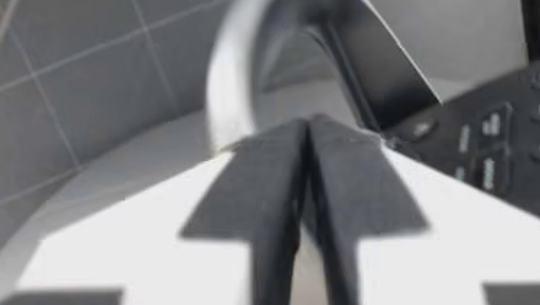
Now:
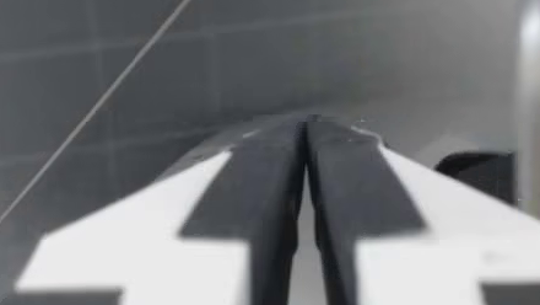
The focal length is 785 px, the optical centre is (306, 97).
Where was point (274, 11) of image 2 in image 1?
[99, 37]
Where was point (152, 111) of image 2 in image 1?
[5, 169]
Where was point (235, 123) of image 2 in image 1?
[98, 156]
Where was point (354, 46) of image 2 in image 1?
[200, 46]
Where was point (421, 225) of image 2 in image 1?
on the gripper
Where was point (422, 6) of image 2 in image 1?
out of view
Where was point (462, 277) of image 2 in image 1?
on the gripper
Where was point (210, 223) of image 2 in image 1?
on the gripper
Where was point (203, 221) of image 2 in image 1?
on the gripper
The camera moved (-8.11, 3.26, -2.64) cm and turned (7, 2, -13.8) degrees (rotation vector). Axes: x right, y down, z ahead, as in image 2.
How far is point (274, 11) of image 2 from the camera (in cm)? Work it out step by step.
Same point in image 1: (99, 37)
Lens distortion: small
With the camera's turn undone = (99, 37) rotated by (-7, -2, 13.8) degrees = (80, 81)
Parallax in x = 80 - 274 = -194 px
Pixels from centre = 80 - 306 = -226 px
Depth = (focal length * move right - pixels from centre * move ahead) / parallax = (785 * (-8.11) - (-226) * (-2.64)) / (-194) = (-6366.35 - 596.64) / (-194) = -6962.99 / (-194) = 35.9 cm
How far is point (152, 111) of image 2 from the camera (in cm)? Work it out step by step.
Same point in image 1: (5, 169)
Lens distortion: small
With the camera's turn undone = (5, 169) rotated by (-7, -2, 13.8) degrees = (-51, 188)
Parallax in x = -51 - 152 = -203 px
Pixels from centre = -51 - 306 = -357 px
Depth = (focal length * move right - pixels from centre * move ahead) / parallax = (785 * (-8.11) - (-357) * (-2.64)) / (-203) = (-6366.35 - 942.48) / (-203) = -7308.83 / (-203) = 36.0 cm
